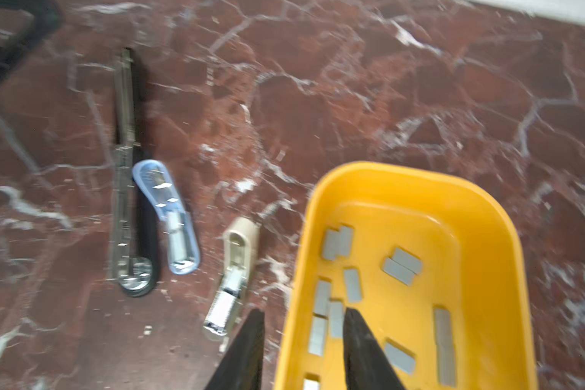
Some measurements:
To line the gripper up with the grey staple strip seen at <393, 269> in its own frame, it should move 3.6 inches to the right and 4.0 inches down.
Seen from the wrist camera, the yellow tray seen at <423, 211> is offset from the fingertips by 5.1 inches to the right.
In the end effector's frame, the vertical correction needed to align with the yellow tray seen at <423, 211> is 2.6 inches down.
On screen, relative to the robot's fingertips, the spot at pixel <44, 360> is lower.
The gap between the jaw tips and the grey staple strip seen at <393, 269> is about 7.1 inches.
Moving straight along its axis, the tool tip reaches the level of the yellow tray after 6.2 inches.
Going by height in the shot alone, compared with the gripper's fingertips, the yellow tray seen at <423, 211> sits higher.
